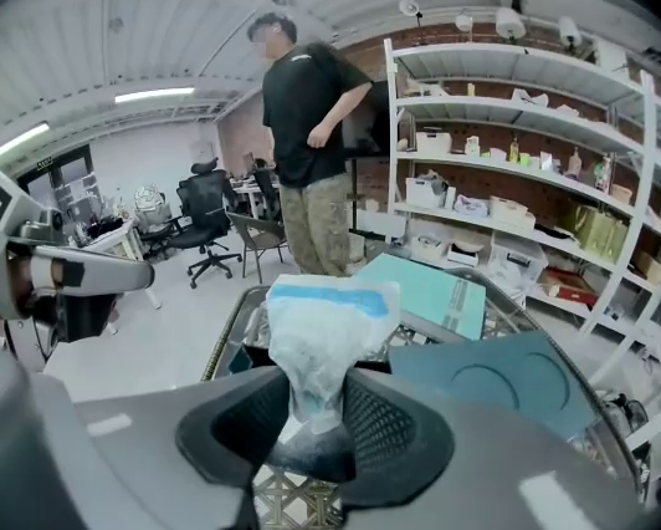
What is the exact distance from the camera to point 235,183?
3.167 m

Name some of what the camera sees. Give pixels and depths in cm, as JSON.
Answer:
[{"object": "black shirt", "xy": [314, 153], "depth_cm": 85.1}]

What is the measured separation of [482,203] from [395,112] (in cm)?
94.4

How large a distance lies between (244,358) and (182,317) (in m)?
1.556

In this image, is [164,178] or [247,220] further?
[164,178]

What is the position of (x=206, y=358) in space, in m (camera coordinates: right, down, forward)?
(-0.795, 0.602, 0.979)

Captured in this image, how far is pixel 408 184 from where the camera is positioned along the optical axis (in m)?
1.393

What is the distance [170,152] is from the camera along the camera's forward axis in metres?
3.190

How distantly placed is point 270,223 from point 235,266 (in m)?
0.981

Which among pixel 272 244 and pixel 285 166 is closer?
pixel 285 166

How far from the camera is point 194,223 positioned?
178.8 cm

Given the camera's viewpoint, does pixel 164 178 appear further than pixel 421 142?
Yes

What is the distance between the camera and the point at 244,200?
342.4 centimetres

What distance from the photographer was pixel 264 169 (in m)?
2.064

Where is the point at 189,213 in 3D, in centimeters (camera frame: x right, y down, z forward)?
(-309.6, -119.2, 346.8)

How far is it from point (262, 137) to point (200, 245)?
2666 mm

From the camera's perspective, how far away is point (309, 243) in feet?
3.924

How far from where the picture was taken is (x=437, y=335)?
0.906 feet
